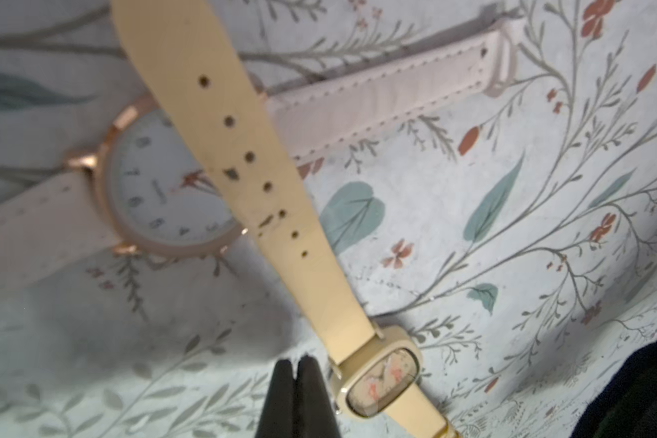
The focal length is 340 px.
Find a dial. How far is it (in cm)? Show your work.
Location: (389, 378)
Edge pixels: (353, 410), (413, 356)
Span in pixels = √((413 - 353)² + (410 - 356)²) = 81 px
Actual span ≈ 2.8 cm
Depth = focal length · actual span / span in pixels = 340 · 2.8 / 81 = 11.8 cm
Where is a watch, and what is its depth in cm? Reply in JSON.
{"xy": [232, 124], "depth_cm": 6.8}
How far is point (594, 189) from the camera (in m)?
0.141
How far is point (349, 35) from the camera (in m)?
0.072
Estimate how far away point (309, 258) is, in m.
0.088
